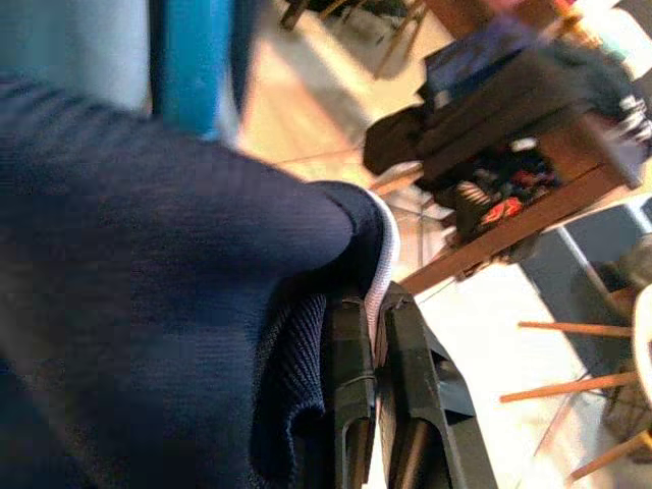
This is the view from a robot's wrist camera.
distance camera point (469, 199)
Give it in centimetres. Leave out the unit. 75.3
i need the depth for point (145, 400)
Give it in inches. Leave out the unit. 2.4
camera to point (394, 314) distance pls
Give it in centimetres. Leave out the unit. 7.9
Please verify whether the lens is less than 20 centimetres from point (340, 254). yes
